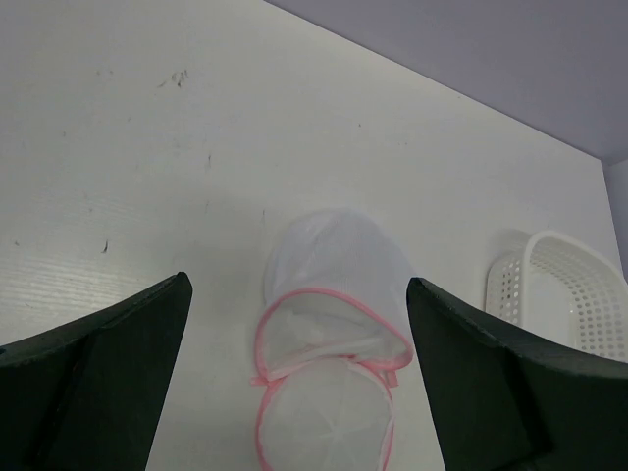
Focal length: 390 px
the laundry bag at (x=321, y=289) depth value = 41.0 cm
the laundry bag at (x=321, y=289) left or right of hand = right
